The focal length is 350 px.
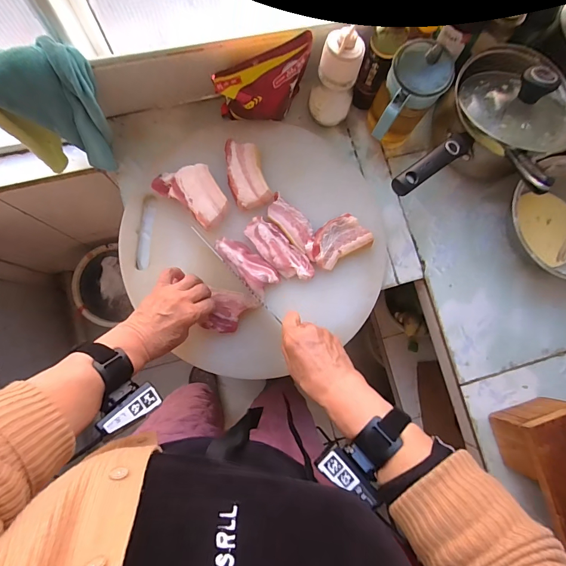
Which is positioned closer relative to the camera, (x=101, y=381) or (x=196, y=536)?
(x=196, y=536)

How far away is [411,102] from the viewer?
528mm

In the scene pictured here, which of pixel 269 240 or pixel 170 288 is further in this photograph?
pixel 269 240

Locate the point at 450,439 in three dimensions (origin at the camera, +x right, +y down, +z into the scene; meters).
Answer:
(0.385, 0.361, 0.812)

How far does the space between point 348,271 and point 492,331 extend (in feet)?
0.92

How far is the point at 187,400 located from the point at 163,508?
518mm

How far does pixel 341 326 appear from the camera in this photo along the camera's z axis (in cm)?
57.0

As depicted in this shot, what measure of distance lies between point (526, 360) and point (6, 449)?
2.349 ft

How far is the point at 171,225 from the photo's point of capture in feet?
1.80

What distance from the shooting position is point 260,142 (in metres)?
0.61

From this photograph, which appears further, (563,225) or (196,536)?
(563,225)

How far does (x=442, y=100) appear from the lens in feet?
1.98

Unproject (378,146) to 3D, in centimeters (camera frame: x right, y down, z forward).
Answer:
(17.1, -24.4, 63.2)

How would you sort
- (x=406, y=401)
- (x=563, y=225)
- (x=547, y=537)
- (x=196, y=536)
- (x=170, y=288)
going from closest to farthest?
(x=196, y=536), (x=547, y=537), (x=170, y=288), (x=563, y=225), (x=406, y=401)

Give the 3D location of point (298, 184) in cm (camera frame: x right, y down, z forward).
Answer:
(2.7, -17.1, 61.3)

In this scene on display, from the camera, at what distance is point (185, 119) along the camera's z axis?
60.6 cm

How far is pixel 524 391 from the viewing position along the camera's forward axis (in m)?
0.60

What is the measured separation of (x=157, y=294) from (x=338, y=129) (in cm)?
42.6

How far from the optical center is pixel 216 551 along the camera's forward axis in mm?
203

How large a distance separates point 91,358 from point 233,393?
0.93 meters

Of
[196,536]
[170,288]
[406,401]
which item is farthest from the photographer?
[406,401]

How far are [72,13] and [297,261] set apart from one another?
0.45 m

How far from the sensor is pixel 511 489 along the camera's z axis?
0.56 meters
